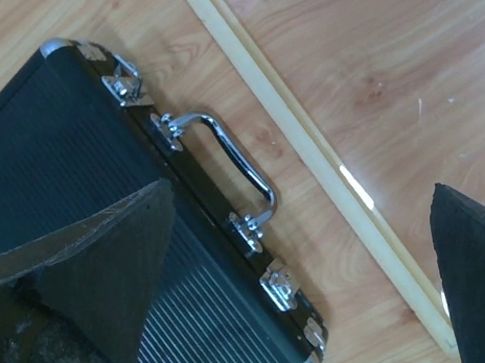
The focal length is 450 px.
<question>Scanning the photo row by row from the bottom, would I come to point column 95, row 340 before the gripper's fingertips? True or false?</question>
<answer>True.</answer>
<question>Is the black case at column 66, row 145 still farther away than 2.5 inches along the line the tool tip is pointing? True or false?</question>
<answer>True.</answer>
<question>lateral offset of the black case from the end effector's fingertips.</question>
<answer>Left by 7 inches.</answer>
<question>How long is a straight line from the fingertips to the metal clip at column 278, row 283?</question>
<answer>Around 7 inches.</answer>
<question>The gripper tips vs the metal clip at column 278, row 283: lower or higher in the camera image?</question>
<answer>Higher.</answer>
